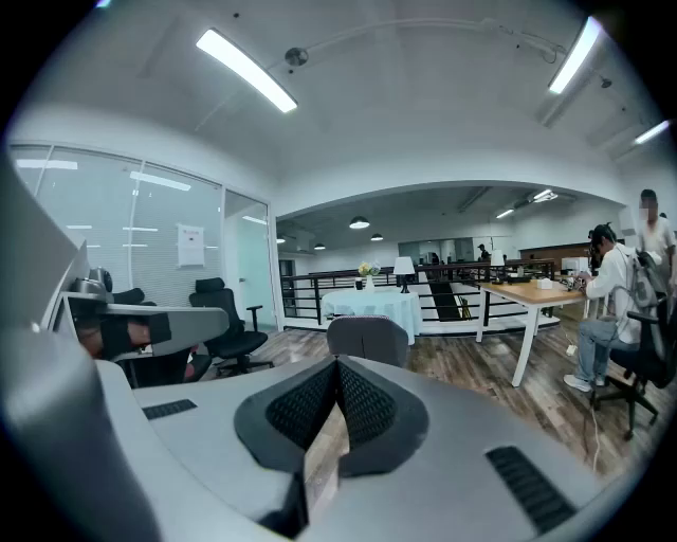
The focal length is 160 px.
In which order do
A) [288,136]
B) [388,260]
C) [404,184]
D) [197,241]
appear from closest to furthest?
[197,241]
[404,184]
[288,136]
[388,260]

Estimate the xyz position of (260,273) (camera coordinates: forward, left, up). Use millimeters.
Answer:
(2758, 1420, 31)

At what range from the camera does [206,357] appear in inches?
37.22

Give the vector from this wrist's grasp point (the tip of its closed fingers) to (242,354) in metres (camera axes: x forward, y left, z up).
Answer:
(1.125, 0.854, -0.656)

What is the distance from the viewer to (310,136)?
244.1 cm

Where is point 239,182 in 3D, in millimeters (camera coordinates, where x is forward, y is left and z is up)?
(2035, 1523, 1431)

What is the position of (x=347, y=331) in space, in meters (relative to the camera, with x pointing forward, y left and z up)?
(0.751, -0.044, -0.274)

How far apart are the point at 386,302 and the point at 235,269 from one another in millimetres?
3086

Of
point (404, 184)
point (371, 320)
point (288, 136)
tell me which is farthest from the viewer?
point (288, 136)

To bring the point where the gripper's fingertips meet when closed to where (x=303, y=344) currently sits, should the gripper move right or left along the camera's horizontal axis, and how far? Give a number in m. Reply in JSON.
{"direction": "left", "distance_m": 0.511}

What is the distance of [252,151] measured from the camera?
217.8 cm

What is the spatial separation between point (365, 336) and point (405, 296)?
2.609 feet

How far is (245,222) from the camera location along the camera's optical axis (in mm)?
2810

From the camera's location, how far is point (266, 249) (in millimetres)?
2677

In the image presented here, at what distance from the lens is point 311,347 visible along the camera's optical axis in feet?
6.882

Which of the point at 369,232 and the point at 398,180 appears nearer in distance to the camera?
the point at 398,180

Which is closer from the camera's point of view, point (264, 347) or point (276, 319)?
point (264, 347)

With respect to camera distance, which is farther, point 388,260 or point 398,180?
point 388,260

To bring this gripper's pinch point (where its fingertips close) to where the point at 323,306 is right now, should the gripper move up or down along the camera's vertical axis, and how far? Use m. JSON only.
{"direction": "down", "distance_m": 0.248}

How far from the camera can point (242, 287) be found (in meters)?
2.967

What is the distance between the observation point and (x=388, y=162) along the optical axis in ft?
6.813

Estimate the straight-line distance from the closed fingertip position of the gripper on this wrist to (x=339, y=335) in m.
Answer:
0.711

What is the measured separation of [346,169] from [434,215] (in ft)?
14.738

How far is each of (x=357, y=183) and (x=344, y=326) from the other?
7.445 feet

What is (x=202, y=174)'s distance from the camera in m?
1.470

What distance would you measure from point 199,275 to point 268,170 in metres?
2.240

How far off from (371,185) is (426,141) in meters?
1.164
